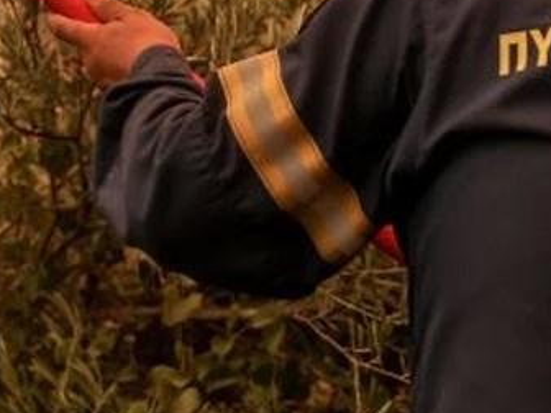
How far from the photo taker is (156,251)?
8.31 ft

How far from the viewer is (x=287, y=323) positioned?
3936 mm

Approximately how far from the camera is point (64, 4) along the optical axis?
10.4 feet

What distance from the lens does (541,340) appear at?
7.43 feet

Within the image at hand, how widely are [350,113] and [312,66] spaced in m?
0.08

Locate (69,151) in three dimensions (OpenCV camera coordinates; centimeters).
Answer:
(-44, -12, 395)

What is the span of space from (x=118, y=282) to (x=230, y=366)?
1.16ft

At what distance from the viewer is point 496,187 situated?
2.34 m

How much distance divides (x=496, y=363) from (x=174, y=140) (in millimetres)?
569

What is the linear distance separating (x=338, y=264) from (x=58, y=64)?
1.50 meters

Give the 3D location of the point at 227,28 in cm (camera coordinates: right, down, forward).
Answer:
(-10, -38, 388)

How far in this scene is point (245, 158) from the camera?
2.47 meters

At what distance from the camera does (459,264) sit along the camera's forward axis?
2.35 metres

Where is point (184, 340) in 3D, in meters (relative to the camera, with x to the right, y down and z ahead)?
(-0.20, 0.29, 4.01)

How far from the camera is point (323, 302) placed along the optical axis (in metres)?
3.84

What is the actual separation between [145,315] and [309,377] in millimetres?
387

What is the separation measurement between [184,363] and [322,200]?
4.56 feet

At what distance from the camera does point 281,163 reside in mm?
2457
